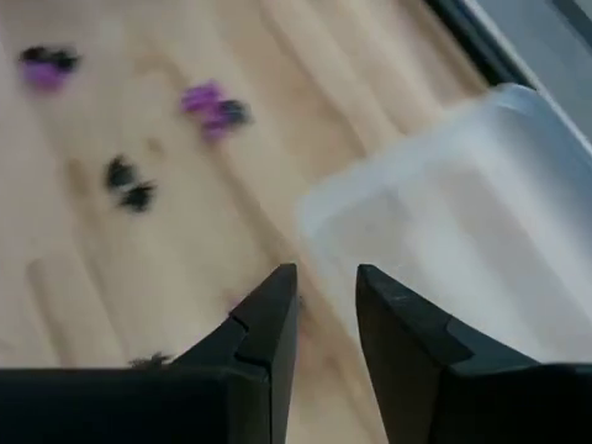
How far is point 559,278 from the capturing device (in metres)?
0.297

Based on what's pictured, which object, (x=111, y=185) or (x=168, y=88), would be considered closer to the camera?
(x=111, y=185)

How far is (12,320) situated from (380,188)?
0.290 meters

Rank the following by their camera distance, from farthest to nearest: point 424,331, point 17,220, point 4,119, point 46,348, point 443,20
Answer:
point 443,20 → point 4,119 → point 17,220 → point 46,348 → point 424,331

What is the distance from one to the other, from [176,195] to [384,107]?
185 mm

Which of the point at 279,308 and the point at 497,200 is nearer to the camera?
the point at 279,308

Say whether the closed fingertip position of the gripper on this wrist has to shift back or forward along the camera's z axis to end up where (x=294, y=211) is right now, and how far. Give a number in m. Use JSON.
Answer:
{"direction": "forward", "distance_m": 0.203}

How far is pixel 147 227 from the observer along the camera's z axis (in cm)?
30.9

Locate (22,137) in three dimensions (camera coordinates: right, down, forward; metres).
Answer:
(-0.225, -0.070, 0.329)

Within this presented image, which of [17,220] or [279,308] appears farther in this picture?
[17,220]

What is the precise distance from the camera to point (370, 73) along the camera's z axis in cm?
34.7

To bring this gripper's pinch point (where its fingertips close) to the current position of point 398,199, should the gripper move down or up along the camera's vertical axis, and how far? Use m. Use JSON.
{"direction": "up", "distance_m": 0.036}

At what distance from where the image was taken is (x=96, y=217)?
1.019ft

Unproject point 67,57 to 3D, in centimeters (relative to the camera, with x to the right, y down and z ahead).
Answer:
(-19.9, -14.3, 34.7)

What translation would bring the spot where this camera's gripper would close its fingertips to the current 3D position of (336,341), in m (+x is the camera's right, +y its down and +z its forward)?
(0.017, 0.067, 0.178)

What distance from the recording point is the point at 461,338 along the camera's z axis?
0.222ft

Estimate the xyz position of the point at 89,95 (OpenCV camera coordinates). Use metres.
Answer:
(-0.176, -0.108, 0.340)

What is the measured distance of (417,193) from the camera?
0.316 meters

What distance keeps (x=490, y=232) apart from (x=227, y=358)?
29.4 cm

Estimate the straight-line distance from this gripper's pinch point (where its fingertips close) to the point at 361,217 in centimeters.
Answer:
20.6

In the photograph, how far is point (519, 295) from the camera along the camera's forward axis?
294 millimetres

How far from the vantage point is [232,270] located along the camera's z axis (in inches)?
11.81

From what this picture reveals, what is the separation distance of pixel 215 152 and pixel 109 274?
12.4 cm

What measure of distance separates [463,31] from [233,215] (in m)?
0.254

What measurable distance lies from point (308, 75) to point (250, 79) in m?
0.050

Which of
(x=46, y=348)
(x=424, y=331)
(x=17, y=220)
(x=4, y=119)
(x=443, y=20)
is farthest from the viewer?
(x=443, y=20)

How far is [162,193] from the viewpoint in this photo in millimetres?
316
